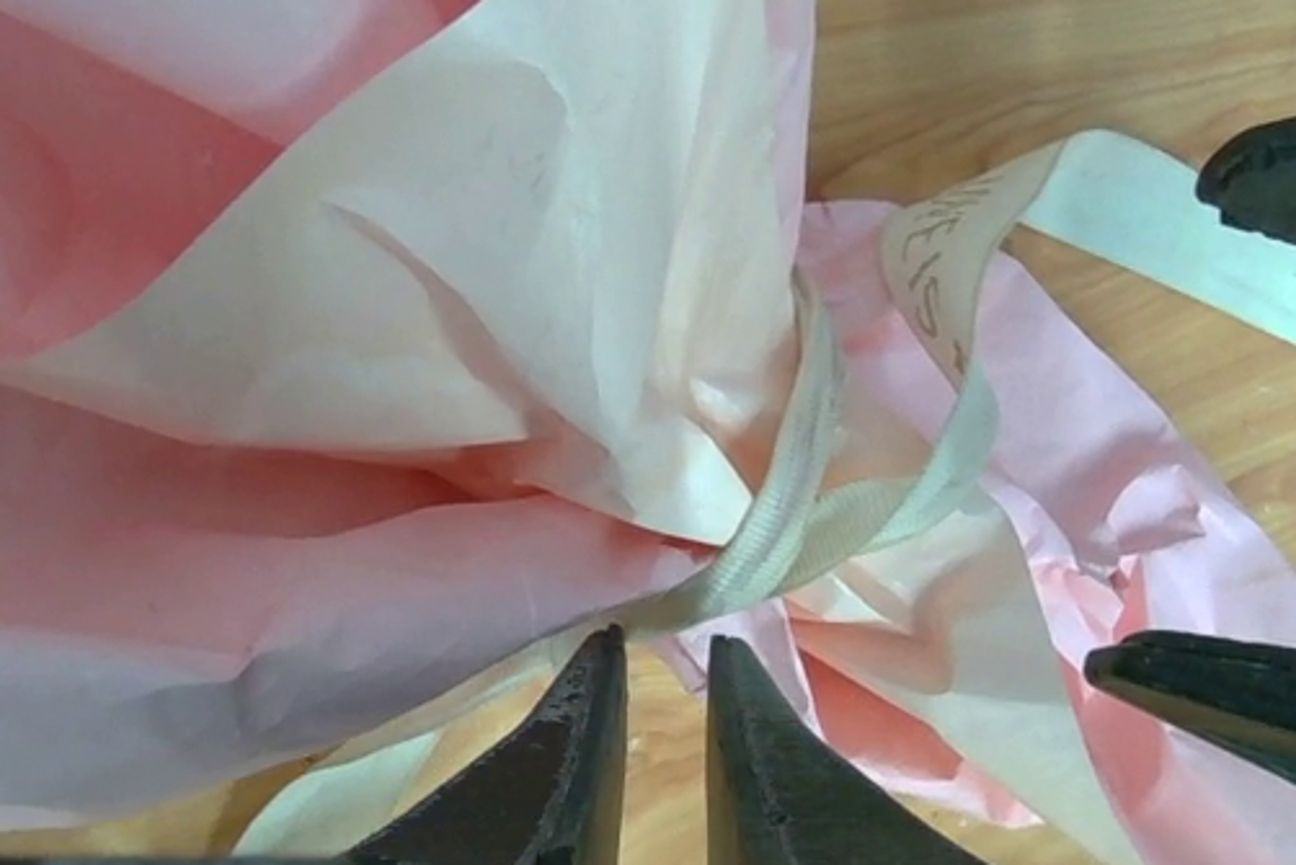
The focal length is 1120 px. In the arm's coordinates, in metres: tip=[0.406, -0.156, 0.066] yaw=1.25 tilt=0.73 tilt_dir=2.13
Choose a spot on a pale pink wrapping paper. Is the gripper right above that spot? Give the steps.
Pale pink wrapping paper: at (112, 664)
Where the gripper would land: (513, 527)
Offset right in the image ≈ -0.066 m
Offset up in the image ≈ 0.023 m, after correcting for the viewing angle (in raw pixels, the point is below the landing spot)
Image right, in the arm's axes = (cos(yaw), sin(yaw)) = (cos(1.25), sin(1.25)) = (0.315, 0.949)
Image up, in the arm's axes = (-sin(yaw), cos(yaw)) = (-0.949, 0.315)
Move = offset right · image right + offset up · image up = -0.066 · (0.315, 0.949) + 0.023 · (-0.949, 0.315) = (-0.043, -0.055) m
Goal = tip + move = (0.406, -0.156) + (-0.043, -0.055) = (0.363, -0.211) m
Distance to move = √((-0.043)² + (-0.055)²) = 0.070 m
Lined up (within 0.02 m)? 0.070 ≥ 0.02, so no
